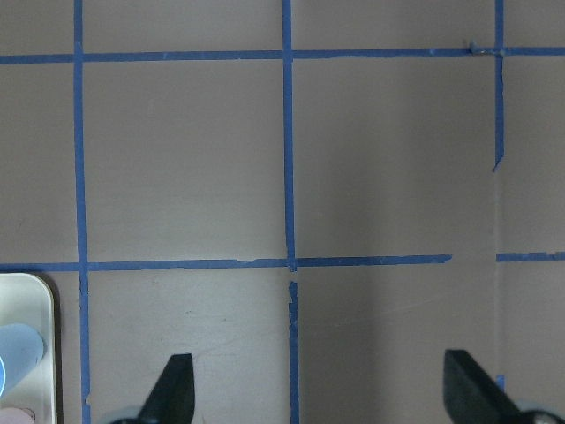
[request] left or right of the gripper, the cup at pixel (22, 348)?
[reply] left
[request] Along the line the hand is pointing, how far ahead of the fingertips does the cup at pixel (22, 348) lie, in centimeters? Round it. Leave out the unit.
[reply] 25
